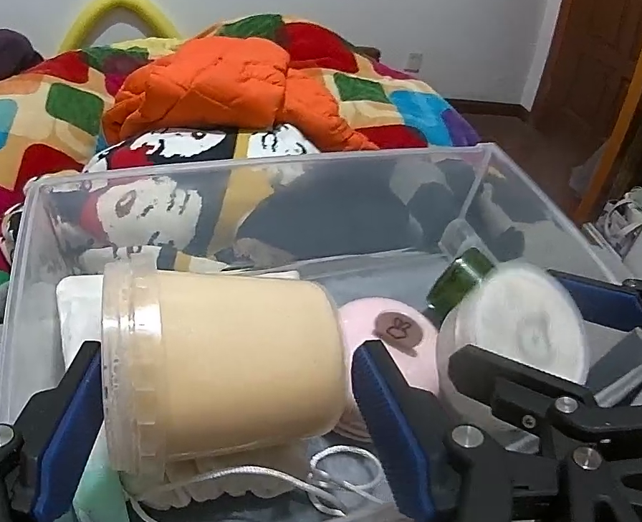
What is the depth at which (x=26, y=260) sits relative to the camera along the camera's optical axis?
13.2 cm

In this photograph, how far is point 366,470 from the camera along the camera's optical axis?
7.01 inches

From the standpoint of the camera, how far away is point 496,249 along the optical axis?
26.2 centimetres

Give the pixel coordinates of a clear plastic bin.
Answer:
(506, 189)

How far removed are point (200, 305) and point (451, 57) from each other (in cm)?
226.9

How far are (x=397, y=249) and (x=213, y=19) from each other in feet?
5.165

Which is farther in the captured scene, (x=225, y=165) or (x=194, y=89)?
(x=194, y=89)

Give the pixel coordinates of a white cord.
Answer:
[334, 480]

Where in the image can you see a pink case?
(392,340)

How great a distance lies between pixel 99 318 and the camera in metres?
0.142

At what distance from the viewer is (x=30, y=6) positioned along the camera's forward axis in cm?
113.2

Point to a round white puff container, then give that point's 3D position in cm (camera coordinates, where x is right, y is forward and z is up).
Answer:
(517, 333), at (7.6, 15.5, -2.8)

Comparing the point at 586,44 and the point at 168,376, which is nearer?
the point at 168,376

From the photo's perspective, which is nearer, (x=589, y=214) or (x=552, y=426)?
(x=552, y=426)

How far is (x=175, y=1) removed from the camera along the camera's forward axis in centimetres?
136.9

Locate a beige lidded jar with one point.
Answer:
[227, 368]

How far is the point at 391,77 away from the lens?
32.16 inches

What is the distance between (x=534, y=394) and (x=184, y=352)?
0.105 meters

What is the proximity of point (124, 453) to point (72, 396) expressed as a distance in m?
0.024

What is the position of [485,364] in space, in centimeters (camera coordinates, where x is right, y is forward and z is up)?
(5.6, 13.9, -3.5)

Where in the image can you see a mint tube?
[109, 512]

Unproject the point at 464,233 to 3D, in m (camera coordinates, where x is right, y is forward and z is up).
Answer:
(0.096, 0.281, 0.017)

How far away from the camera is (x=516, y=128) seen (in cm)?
227.5
